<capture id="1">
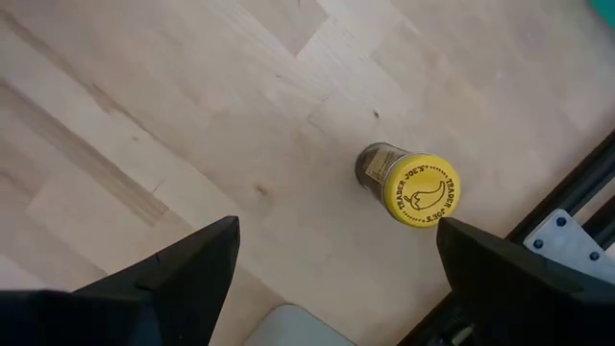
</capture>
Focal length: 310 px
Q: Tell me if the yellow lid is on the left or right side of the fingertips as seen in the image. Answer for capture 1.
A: right
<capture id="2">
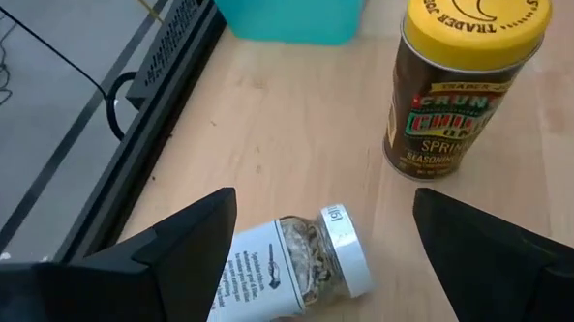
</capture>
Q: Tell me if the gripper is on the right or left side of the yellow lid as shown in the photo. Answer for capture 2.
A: left
